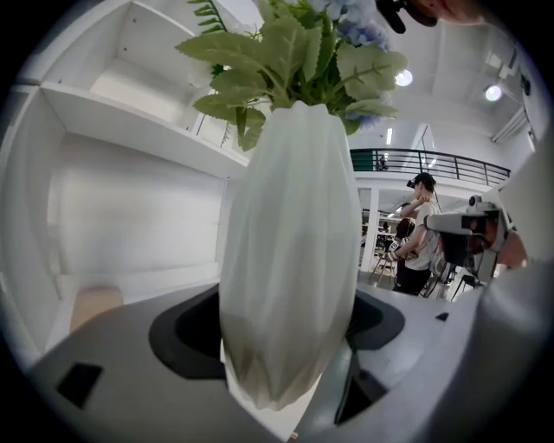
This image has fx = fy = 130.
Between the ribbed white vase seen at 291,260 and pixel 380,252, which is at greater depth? Pixel 380,252 is farther.
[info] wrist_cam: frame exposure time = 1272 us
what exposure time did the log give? the log gave an exposure time of 1272 us.
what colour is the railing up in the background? the railing is black.
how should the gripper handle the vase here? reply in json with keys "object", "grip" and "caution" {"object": "vase", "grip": "hold it gently around the body with even pressure from both sides", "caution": "keep it upright and move slowly so it doesn't tip or knock the shelf"}
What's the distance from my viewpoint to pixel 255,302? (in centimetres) Roughly 7.1 cm from the viewpoint.
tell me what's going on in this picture a fisheye view shows a pale ribbed vase of leafy flowers up close between dark gripper fingers, with empty white shelves on the left and a person standing in a bright room on the right.
